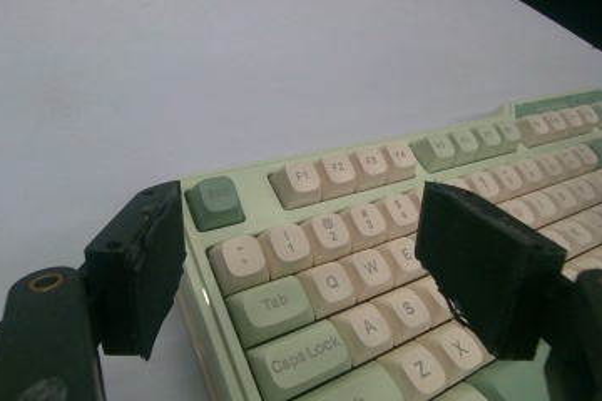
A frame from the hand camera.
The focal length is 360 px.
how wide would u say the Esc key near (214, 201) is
It's about 19 mm across.
